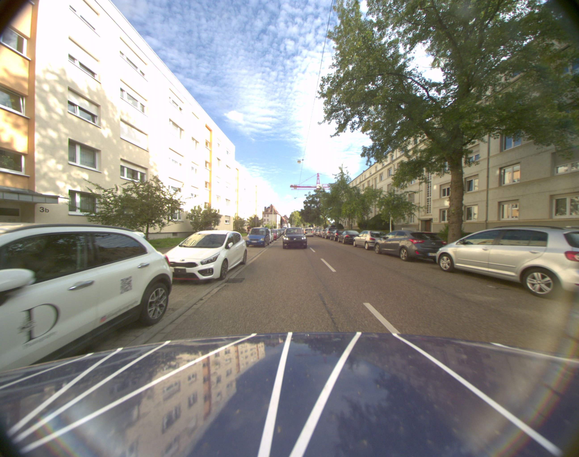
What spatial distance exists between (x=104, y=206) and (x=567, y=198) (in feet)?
94.0

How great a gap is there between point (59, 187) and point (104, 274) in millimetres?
12979

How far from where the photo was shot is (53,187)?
33.8 feet

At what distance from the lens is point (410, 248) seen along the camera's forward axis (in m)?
8.91

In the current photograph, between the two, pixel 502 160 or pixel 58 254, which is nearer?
pixel 58 254

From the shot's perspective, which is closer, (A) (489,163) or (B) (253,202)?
(A) (489,163)

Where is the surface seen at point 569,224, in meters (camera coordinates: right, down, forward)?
(18.49, -0.42, 13.47)

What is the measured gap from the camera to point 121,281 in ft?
8.69

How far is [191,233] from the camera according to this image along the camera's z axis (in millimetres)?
22828

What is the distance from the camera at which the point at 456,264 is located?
6.54m

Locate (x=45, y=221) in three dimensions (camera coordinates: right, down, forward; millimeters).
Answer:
(-12098, -486, 10030)

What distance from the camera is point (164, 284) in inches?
140

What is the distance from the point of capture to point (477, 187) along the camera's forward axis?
2285 cm

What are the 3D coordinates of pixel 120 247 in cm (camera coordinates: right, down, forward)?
(-243, 24, 290)

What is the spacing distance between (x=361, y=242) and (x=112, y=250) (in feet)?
48.1

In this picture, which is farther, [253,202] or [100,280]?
[253,202]

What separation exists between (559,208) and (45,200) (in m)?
30.7

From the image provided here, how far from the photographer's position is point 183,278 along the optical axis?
5.24m

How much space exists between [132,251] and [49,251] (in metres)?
1.06

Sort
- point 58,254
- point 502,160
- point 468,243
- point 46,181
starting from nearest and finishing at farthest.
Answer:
point 58,254 → point 468,243 → point 46,181 → point 502,160

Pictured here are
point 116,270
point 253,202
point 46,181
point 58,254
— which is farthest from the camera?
point 253,202

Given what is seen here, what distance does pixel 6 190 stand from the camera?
892 cm

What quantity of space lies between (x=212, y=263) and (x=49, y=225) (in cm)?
1093
